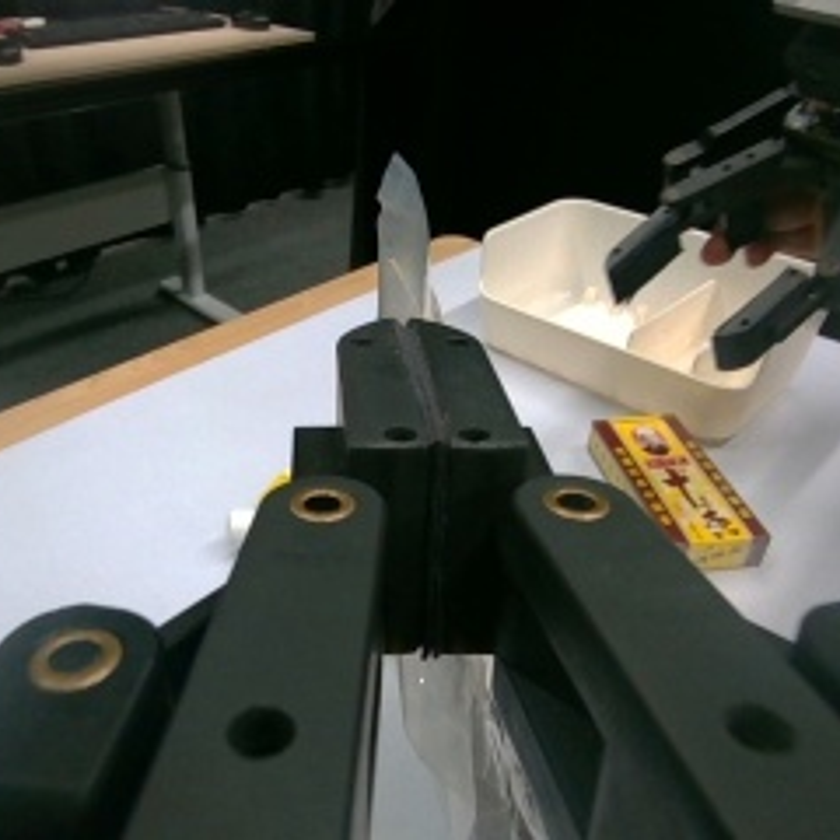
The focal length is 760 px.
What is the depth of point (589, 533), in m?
0.073
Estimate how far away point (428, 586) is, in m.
0.092
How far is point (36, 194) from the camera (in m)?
2.110
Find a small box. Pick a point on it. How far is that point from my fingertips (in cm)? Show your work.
Where the fingertips would meet: pixel (386, 387), depth ≈ 10.8 cm
Small box: pixel (656, 463), depth ≈ 47.2 cm
Forward = object depth − fingertip depth = 47.2 − 10.8 = 36.4 cm
Right of the fingertips ≈ 18.4 cm
Down from the fingertips ≈ 3.1 cm
Straight-line distance = √(forward² + right² + down²) = √(36.4² + 18.4² + 3.1²) = 40.9 cm
